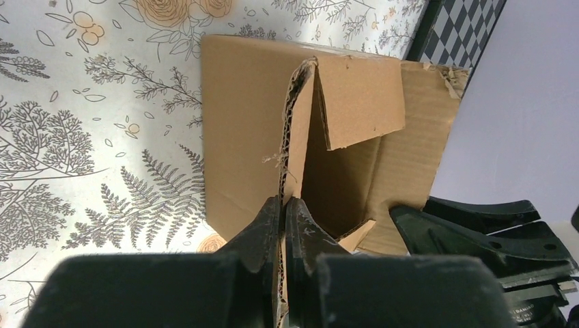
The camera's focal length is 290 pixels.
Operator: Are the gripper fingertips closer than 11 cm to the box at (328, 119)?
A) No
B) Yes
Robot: B
